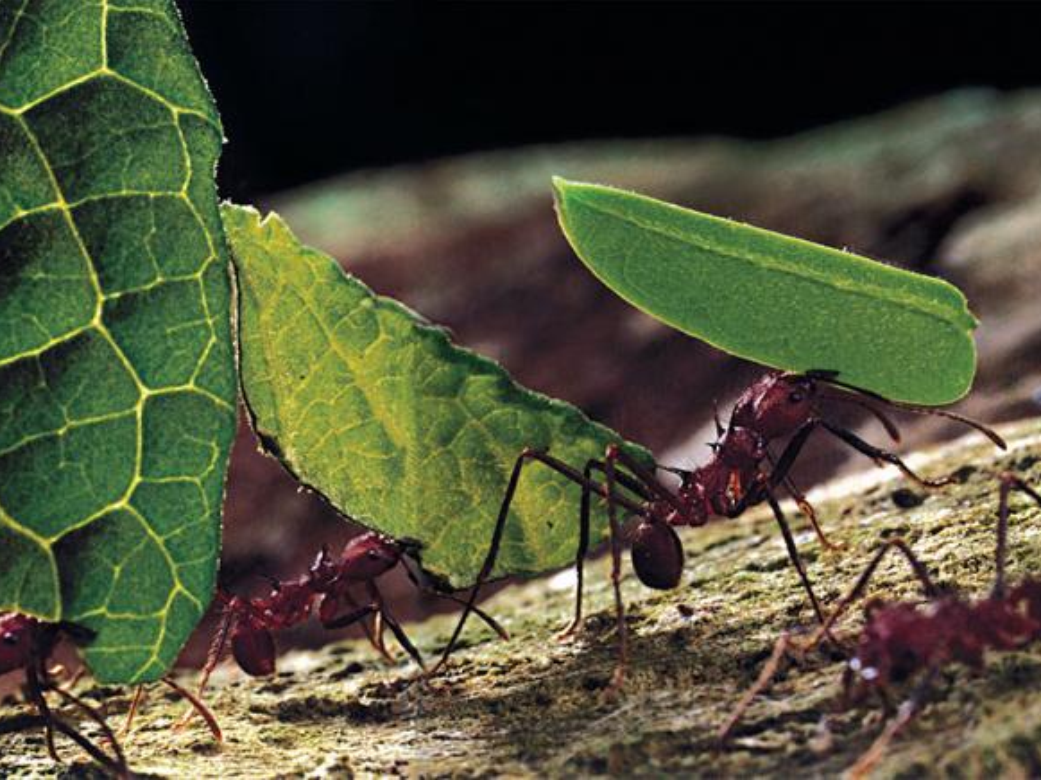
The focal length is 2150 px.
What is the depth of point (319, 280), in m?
0.061
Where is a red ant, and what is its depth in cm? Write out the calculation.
Position in the image: (710, 483)
Opposite edges: (436, 666), (979, 424)
Apparent size = √((979 - 436)² + (666 - 424)²) = 594 px
True size ≈ 1.9 cm
Distance from the camera = focal length · true size / apparent size = 2150 · 1.9 / 594 = 6.9 cm
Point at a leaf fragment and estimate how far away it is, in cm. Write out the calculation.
Position in the image: (776, 296)
Opposite edges: (558, 214), (973, 364)
Apparent size = √((973 - 558)² + (364 - 214)²) = 441 px
True size ≈ 1.3 cm
Distance from the camera = focal length · true size / apparent size = 2150 · 1.3 / 441 = 6.3 cm
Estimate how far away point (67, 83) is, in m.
0.056
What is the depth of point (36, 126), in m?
0.056
